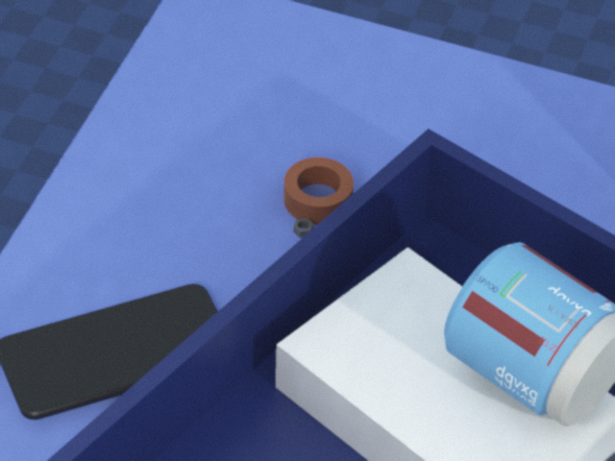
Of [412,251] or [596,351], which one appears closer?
[596,351]

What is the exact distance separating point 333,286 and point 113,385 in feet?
0.57

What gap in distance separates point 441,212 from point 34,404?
13.09 inches

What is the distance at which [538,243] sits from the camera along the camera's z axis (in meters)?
1.64

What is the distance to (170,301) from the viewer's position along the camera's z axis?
5.385ft

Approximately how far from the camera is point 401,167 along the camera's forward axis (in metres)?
1.64

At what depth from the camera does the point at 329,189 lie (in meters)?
1.73

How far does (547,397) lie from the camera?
1.48 m

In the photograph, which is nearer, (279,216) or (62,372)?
(62,372)

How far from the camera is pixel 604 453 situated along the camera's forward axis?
4.943ft

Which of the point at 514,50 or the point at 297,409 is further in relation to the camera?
the point at 514,50

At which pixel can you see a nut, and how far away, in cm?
[302, 224], 170.2 cm

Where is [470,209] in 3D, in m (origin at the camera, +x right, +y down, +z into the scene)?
(0.116, -0.015, 1.673)

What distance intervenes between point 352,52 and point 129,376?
14.71 inches

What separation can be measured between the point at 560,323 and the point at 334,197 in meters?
0.28

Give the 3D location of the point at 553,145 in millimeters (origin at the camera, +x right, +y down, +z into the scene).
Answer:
(186, -64, 1770)

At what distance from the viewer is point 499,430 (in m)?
1.52

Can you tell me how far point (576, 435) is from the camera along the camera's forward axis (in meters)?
1.52
